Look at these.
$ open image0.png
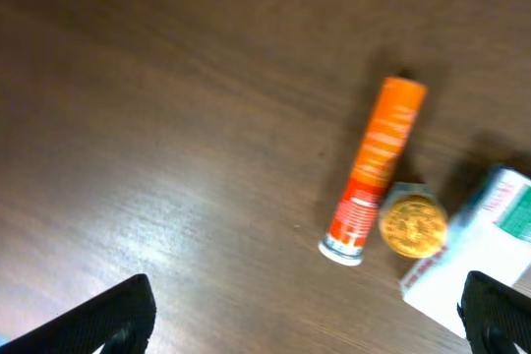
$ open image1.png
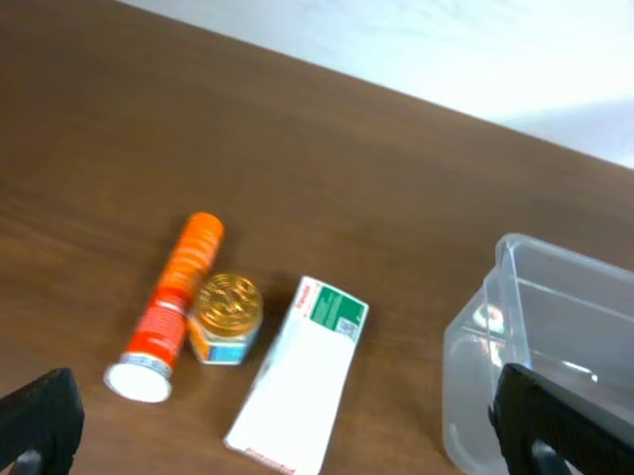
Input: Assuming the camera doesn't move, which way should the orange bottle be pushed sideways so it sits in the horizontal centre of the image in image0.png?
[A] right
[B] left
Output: [B] left
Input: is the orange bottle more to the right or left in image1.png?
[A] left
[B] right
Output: [A] left
